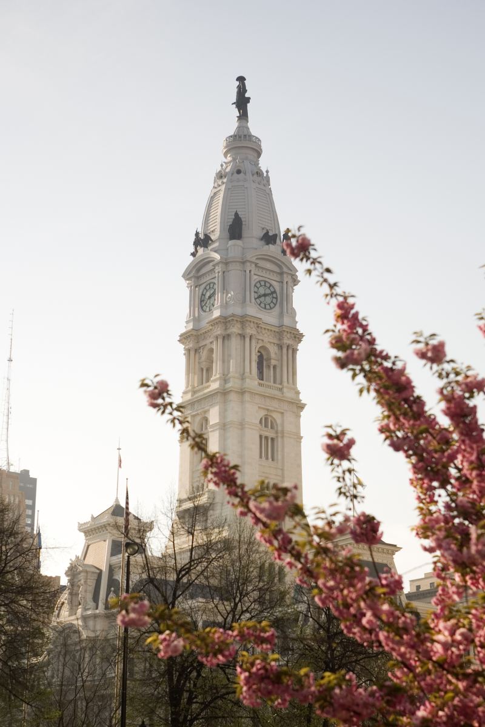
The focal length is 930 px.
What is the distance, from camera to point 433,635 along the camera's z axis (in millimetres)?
12414

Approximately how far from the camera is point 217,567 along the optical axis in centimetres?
4288

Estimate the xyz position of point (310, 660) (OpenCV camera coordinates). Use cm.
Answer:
(280, 1221, 3800)

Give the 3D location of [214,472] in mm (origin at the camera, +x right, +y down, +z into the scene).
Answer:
(-383, 1510, 12844)

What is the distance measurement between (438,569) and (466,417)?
2.64m

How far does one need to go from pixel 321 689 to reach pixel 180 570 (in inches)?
902

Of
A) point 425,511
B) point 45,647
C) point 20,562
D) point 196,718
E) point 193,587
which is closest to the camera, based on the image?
point 425,511

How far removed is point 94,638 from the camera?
242 feet

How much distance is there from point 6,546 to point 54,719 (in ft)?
41.5

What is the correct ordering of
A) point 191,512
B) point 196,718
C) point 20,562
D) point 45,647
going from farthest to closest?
point 191,512 → point 45,647 → point 20,562 → point 196,718

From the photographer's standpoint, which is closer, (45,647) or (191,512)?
(45,647)

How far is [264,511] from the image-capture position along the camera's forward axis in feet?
37.8

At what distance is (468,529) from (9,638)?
2806 cm

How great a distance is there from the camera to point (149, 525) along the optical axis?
4719 cm

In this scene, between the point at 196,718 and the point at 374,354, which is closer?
the point at 374,354

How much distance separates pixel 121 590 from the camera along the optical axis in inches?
1574

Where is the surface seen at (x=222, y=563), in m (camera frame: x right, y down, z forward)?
(-1.02, 10.08, 46.72)

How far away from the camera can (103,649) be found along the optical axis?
2586 inches

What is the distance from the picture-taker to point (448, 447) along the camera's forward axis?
13352mm

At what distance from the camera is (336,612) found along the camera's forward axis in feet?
41.2

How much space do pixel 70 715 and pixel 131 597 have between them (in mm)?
53052

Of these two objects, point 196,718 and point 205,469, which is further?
point 196,718

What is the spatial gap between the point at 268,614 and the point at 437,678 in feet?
90.5
